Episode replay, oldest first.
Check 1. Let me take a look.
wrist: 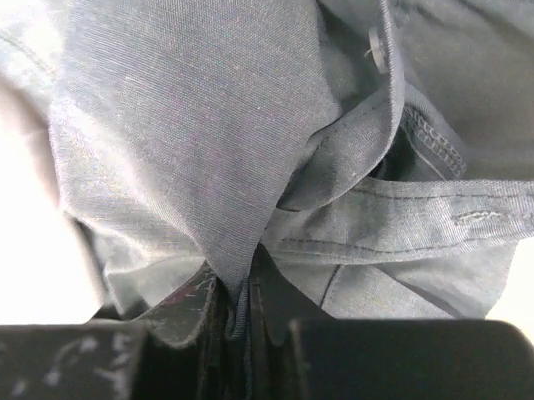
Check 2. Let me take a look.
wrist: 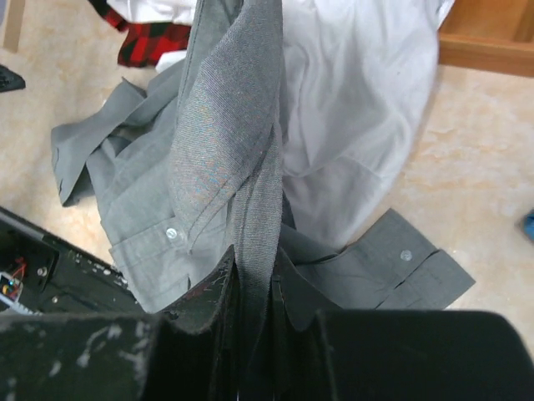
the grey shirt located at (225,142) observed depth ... 11.3cm
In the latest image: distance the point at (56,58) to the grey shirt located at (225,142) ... 62.9cm
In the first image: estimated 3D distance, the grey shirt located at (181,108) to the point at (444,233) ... 9.4cm
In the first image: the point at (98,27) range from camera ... 11.0cm
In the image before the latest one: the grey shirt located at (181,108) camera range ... 11.2cm
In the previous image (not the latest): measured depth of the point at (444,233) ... 13.2cm
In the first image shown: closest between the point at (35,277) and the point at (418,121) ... The point at (418,121)
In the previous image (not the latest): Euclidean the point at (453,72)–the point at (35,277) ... 20.0cm
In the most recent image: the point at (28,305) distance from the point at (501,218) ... 66.8cm
